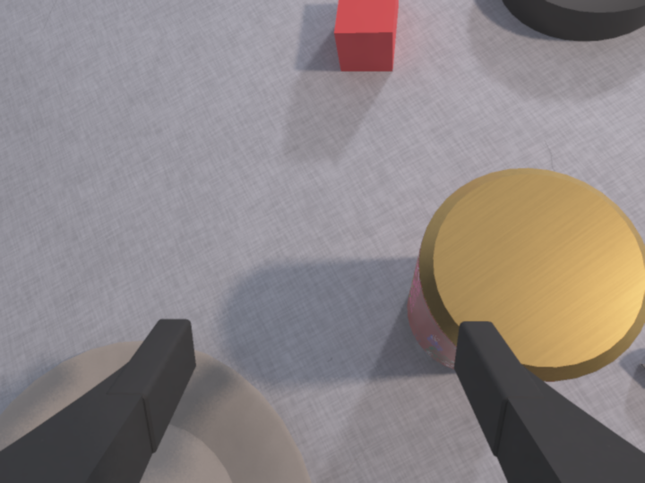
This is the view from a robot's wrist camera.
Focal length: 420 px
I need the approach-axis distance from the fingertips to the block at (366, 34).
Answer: About 19.4 cm.
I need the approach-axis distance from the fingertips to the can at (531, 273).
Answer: About 1.9 cm.
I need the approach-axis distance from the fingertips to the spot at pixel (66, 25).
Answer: About 29.7 cm.
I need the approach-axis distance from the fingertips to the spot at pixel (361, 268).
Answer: About 14.1 cm.
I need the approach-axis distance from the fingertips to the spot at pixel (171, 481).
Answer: About 8.1 cm.
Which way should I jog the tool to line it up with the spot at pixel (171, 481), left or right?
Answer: Left.
